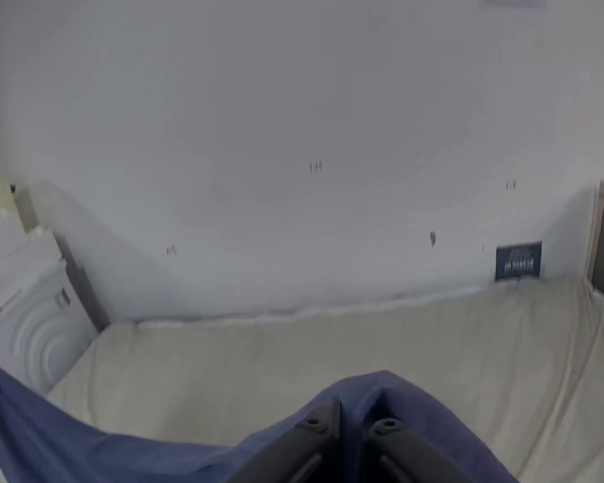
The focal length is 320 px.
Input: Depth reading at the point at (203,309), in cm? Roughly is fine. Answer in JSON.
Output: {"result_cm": 132}
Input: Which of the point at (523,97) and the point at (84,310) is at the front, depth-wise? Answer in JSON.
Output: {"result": "point at (523,97)"}
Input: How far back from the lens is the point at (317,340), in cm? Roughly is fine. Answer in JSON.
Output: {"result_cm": 93}
